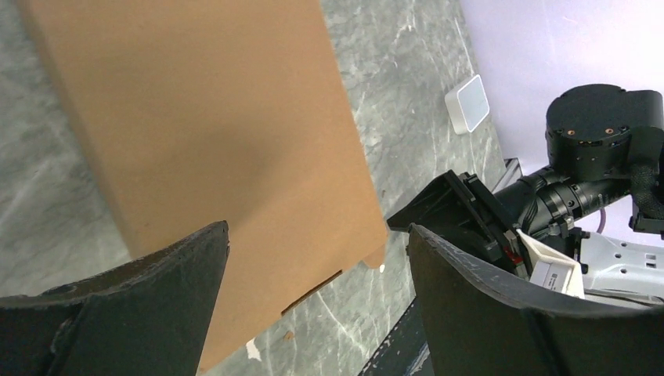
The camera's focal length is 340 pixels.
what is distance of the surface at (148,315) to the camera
84 millimetres
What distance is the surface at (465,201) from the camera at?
303 millimetres
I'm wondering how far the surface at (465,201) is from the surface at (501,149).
508 millimetres
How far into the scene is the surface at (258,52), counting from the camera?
227 millimetres
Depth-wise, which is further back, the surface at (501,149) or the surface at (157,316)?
the surface at (501,149)
